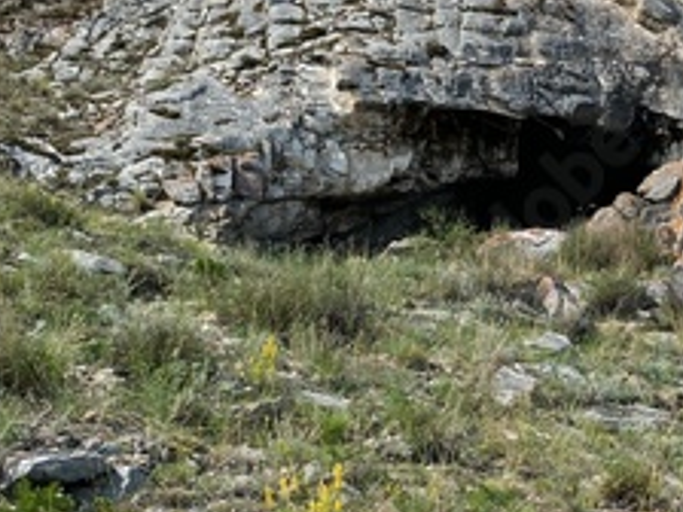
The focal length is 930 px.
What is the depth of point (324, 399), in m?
4.916
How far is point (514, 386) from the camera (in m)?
5.719
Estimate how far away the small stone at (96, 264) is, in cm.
641.8
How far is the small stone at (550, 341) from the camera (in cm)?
685.4
